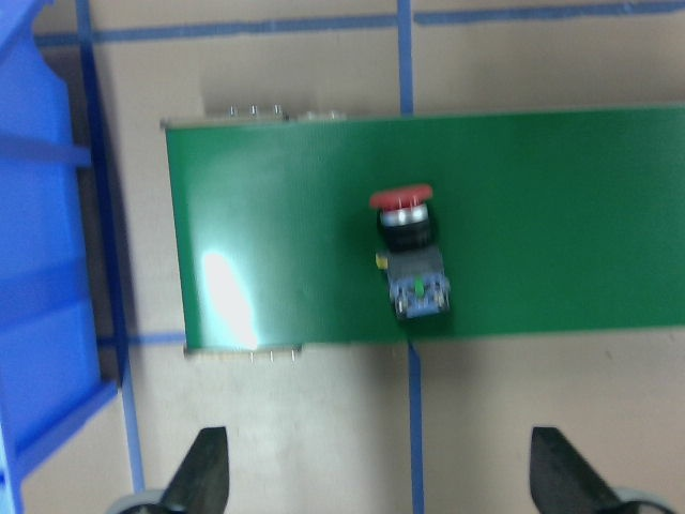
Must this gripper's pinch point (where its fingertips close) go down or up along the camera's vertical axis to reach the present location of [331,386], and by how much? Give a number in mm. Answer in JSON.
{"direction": "down", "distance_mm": 49}

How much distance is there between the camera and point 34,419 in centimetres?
31.7

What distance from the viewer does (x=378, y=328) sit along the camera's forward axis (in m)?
0.335

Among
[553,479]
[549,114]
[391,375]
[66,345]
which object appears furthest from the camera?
[391,375]

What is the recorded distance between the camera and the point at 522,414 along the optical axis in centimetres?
41.9

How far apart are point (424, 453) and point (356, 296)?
17.8 centimetres

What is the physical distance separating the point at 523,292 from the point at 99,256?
1.067ft

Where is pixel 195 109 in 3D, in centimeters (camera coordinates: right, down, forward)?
(-11.5, -11.5, 38.1)

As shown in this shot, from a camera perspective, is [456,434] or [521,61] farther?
[456,434]

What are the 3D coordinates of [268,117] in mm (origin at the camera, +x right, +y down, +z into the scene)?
(-49, -90, 314)

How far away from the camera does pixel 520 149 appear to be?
0.319 metres

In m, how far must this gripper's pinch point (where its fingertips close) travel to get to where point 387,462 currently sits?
0.290

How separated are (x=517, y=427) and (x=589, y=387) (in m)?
0.069

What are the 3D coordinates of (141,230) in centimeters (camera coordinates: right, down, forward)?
(-16.2, -2.3, 39.6)

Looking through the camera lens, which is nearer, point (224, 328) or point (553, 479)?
point (553, 479)

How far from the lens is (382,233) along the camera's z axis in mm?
324

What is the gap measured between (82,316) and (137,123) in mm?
155

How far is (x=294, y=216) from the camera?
0.325 meters

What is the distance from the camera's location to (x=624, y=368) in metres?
0.414

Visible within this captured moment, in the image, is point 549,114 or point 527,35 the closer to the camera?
point 549,114

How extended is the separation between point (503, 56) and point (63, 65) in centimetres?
33.4

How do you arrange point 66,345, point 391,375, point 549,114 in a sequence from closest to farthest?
point 549,114 → point 66,345 → point 391,375

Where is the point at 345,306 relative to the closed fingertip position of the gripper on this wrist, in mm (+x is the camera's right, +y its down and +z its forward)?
(-13, -25, 173)

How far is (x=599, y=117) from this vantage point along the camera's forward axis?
0.315 meters

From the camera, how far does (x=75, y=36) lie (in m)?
0.373

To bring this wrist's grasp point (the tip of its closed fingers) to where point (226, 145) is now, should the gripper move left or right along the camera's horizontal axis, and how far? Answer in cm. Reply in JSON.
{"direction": "left", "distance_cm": 8.8}
